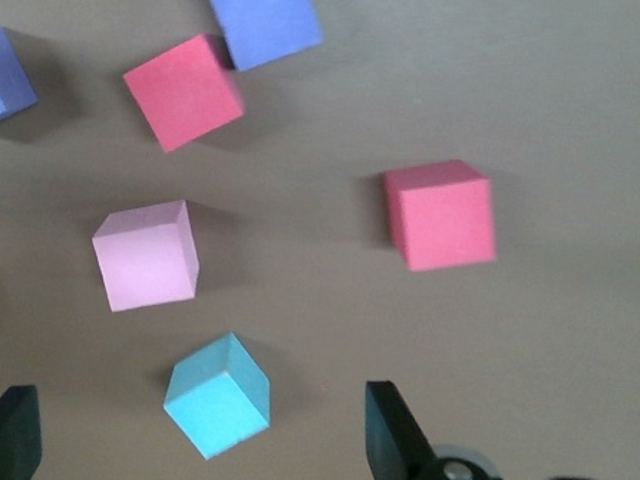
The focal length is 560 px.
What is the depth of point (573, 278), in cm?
44.8
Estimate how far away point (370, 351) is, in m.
0.474
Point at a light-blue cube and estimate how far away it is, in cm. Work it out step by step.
Position in the image: (217, 394)
Opposite edges: (191, 355), (246, 439)
Span in the image = sqrt((246 - 191)^2 + (439 - 355)^2) = 100 px
True span ≈ 8.1 cm
Distance from the camera = focal length * true span / span in the image = 560 * 8.1 / 100 = 45.4 cm
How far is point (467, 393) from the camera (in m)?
0.479
